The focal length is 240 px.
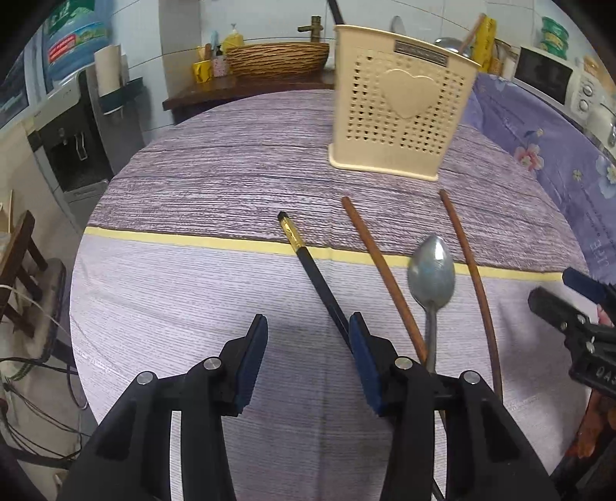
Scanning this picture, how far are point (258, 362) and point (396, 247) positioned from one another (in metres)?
0.131

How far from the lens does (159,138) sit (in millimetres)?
309

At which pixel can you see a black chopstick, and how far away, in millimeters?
(312, 266), 159 millimeters

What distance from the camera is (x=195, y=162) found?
25.0 centimetres

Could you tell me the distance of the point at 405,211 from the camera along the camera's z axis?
0.203 metres

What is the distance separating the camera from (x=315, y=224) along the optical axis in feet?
0.614

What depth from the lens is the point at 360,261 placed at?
16.7 cm

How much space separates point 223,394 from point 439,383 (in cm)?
7.6

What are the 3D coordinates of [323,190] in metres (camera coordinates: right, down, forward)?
(0.013, -0.064, 0.215)

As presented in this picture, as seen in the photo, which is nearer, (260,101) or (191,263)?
(191,263)

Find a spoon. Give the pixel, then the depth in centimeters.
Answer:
[431,270], 14.6 centimeters

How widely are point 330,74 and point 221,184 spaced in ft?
2.681

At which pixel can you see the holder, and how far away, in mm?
(400, 112), 181 mm

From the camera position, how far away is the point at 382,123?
0.196 meters

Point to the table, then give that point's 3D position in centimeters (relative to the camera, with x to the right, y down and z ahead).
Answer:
[193,308], at (-7.5, 3.2, 13.8)

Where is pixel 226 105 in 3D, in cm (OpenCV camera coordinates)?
(-17.4, -32.6, 40.3)

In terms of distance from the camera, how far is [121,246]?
0.167 m

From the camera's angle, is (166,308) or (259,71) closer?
(166,308)

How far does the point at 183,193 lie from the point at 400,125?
22.8 centimetres

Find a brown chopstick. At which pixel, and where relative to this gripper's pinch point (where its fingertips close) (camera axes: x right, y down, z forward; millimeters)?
(382, 269), offset (51, -28, 28)

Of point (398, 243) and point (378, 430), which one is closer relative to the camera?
point (378, 430)

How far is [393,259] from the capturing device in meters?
0.168
